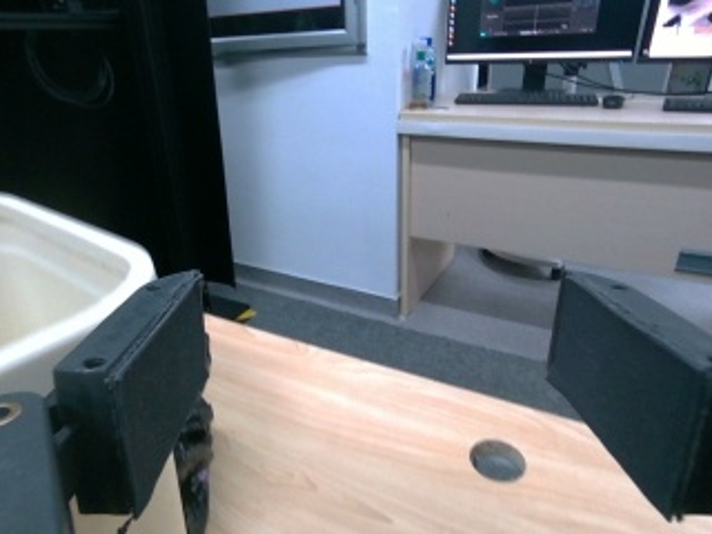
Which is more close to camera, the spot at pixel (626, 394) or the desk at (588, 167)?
spot at pixel (626, 394)
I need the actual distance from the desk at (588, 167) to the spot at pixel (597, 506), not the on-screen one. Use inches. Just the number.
43.1
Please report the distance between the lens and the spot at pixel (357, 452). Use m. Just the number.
0.458
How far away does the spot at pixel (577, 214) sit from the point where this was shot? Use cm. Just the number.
137.3
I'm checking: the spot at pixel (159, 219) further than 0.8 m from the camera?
yes
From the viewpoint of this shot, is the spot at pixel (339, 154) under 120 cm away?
no
